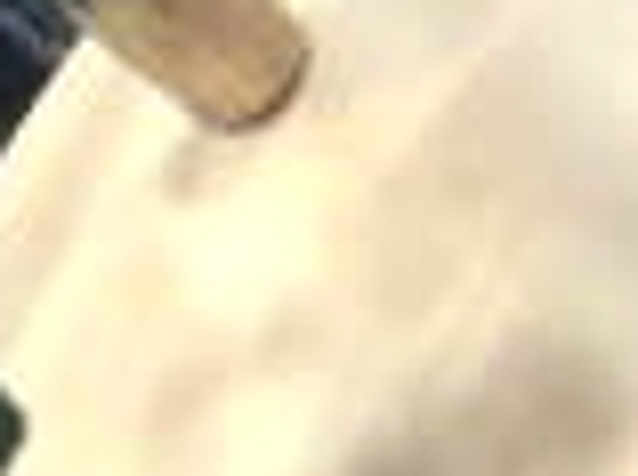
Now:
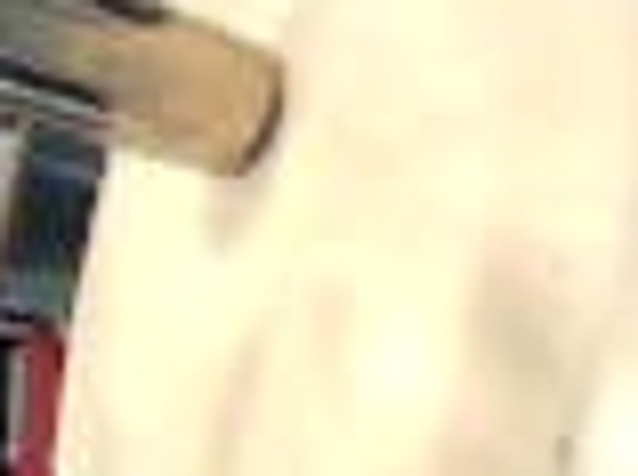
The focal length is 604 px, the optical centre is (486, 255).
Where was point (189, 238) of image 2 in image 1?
[150, 167]
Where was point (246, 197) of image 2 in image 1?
[229, 158]
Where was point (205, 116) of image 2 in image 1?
[210, 54]
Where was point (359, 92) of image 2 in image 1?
[379, 109]
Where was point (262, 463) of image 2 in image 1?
[167, 420]
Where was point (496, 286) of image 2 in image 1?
[463, 346]
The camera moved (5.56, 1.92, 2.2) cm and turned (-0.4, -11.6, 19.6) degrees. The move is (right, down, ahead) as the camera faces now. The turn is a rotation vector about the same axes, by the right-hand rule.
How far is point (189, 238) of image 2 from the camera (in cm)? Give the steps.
Same point in image 1: (150, 167)
Lens distortion: too large to triangulate
Estimated depth ≈ 45.0 cm
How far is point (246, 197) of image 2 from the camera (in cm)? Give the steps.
Same point in image 1: (229, 158)
Lens distortion: too large to triangulate
Estimated depth ≈ 40.4 cm
